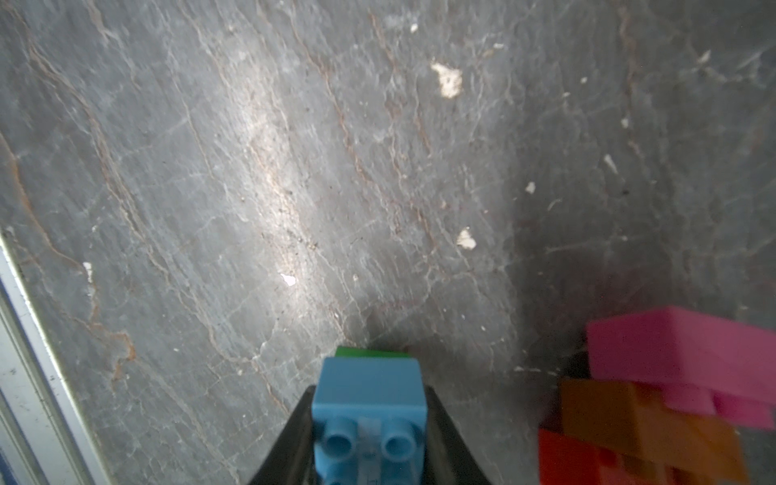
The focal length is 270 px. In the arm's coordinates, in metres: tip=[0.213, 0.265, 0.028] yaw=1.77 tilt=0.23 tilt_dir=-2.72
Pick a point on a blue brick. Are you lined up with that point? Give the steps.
Blue brick: at (370, 390)
Spot straight below the gripper: (375, 398)
Gap right in the image ≈ -0.001 m
Gap up in the image ≈ 0.015 m
Image right, in the arm's axes = (cos(yaw), sin(yaw)) = (cos(1.77), sin(1.77)) = (-0.198, 0.980)
Image up, in the arm's axes = (-sin(yaw), cos(yaw)) = (-0.980, -0.198)
Move = gap right * image right + gap up * image up = -0.001 * (-0.198, 0.980) + 0.015 * (-0.980, -0.198) = (-0.015, -0.004) m
Goal = tip + move = (0.213, 0.265) + (-0.015, -0.004) = (0.198, 0.261) m
Length of the move = sqrt((-0.015)^2 + (-0.004)^2) = 0.016 m
Lined up (within 0.02 m)? 0.016 < 0.02, so yes
